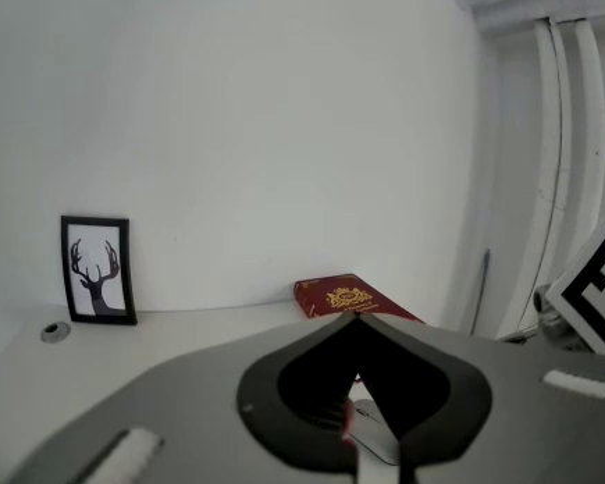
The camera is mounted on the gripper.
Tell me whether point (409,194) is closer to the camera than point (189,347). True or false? False
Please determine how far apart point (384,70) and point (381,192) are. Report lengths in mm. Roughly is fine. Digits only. 372
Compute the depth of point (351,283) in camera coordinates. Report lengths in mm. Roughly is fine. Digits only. 557
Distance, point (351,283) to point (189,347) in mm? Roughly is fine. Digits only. 396
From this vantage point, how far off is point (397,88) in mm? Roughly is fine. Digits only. 480
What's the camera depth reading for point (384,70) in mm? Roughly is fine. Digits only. 449
